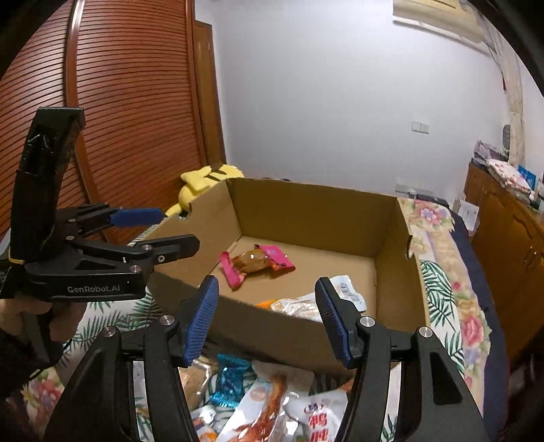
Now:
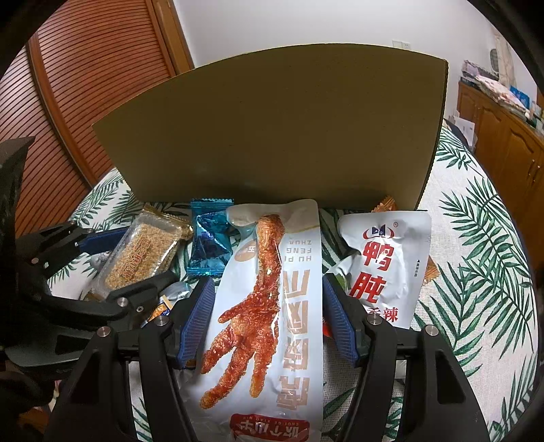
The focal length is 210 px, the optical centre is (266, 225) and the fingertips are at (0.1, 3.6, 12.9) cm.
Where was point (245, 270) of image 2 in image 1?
[254, 407]
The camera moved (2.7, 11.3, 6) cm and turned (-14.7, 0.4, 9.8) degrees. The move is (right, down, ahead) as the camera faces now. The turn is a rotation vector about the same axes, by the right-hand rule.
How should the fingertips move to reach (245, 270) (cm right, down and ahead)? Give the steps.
In image 1: (254, 407)
Lens distortion: too large to triangulate
Estimated depth ≈ 12.7 cm
Right of the camera = (x - centre x) * depth / focal length = (245 - 266) * 12.7 / 210 = -1.3 cm
Down from the camera = (y - centre y) * depth / focal length = (270 - 225) * 12.7 / 210 = 2.7 cm
Offset = (right, down, depth) - fingertips = (-1.3, 2.7, 12.7) - (0.1, 3.6, 12.9) = (-1.4, -0.9, -0.2) cm
Would closing now pinch that exact spot? yes
